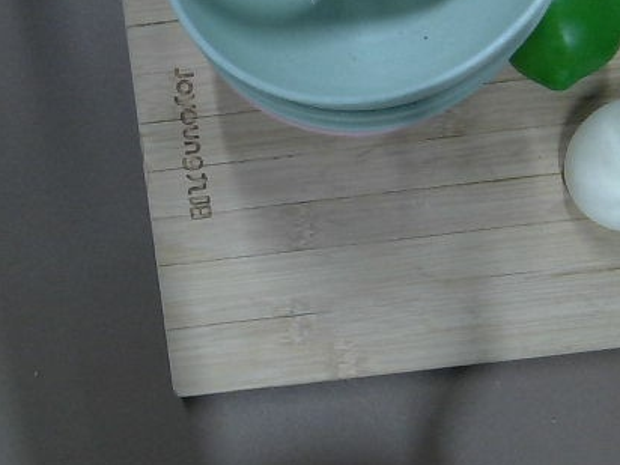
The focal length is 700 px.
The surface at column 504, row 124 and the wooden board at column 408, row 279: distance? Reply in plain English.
They're about 8.4 centimeters apart.
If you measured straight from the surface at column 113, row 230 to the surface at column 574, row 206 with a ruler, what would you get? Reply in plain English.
Straight line: 21.9 centimeters.
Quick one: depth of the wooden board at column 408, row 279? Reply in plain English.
That's 32.9 centimeters.
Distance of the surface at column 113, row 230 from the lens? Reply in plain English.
Looks like 33.6 centimeters.
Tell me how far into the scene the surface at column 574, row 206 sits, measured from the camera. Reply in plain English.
The camera is 32.8 centimeters from the surface at column 574, row 206.
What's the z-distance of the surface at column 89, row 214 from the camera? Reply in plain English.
Somewhere near 33.5 centimeters.
